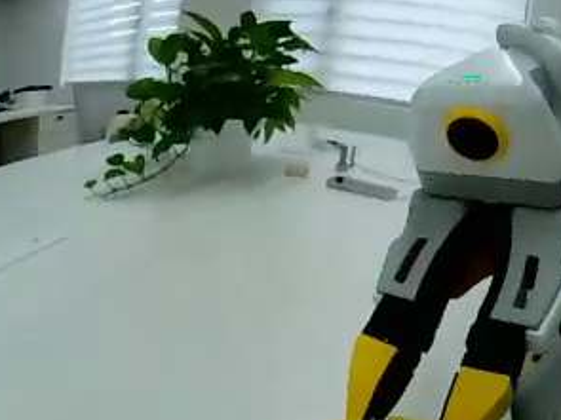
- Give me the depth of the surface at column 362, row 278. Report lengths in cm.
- 46.7cm
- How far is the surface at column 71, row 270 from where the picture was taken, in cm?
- 43.6cm
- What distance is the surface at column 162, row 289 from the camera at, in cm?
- 41.2cm
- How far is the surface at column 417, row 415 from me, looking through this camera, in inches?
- 10.0in
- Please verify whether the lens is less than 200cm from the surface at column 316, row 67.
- No
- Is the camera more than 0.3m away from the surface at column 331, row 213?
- Yes
